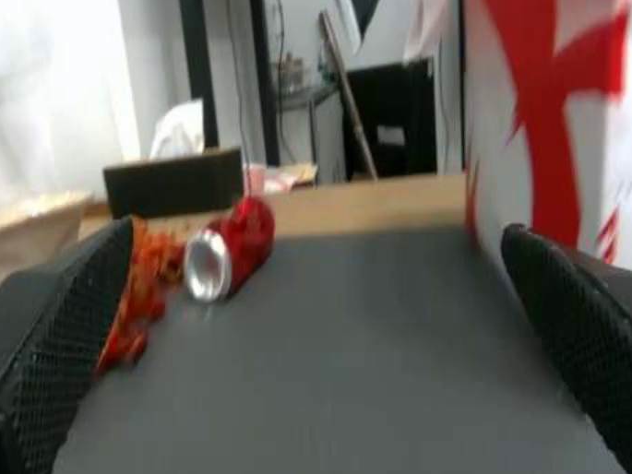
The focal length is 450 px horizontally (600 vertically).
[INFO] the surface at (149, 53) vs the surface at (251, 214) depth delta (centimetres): 36
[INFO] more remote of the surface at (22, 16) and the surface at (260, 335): surface at (22, 16)
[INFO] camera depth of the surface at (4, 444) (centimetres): 7
